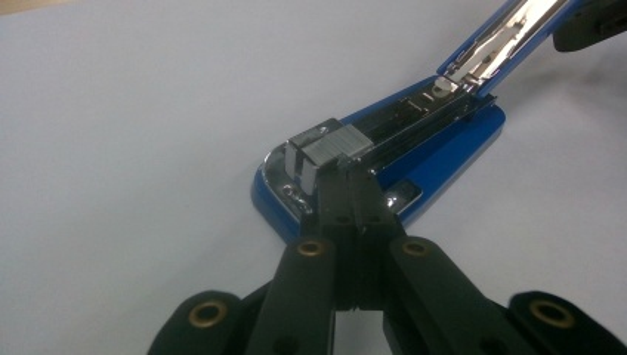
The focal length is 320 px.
[INFO] less depth (the spot at pixel [303, 169] vs the spot at pixel [67, 89]): the spot at pixel [303, 169]
[INFO] closest to lens, the spot at pixel [580, 113] or the spot at pixel [398, 184]: the spot at pixel [398, 184]
[INFO] depth at the spot at pixel [117, 161]: 14.4 centimetres
